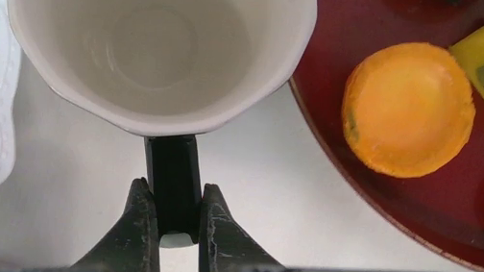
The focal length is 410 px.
Input: A puck slides from the round orange tart horizontally toward the left border of the image. Will it go over the image's central vertical line?
Output: Yes.
Input: From the camera's view, can you rule out the round orange tart being to the left of the black mug?
Output: Yes.
